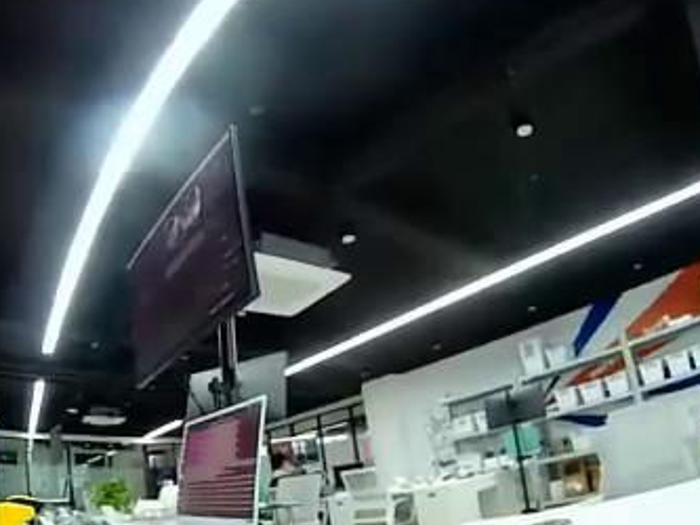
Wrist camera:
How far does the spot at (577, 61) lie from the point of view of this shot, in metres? Approx. 2.129 metres
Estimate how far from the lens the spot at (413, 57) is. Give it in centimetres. Approx. 212.8 centimetres
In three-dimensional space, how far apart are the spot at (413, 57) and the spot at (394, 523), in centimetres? Approx. 343.9 centimetres
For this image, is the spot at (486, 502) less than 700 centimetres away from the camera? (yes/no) Yes
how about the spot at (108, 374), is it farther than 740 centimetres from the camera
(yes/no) No
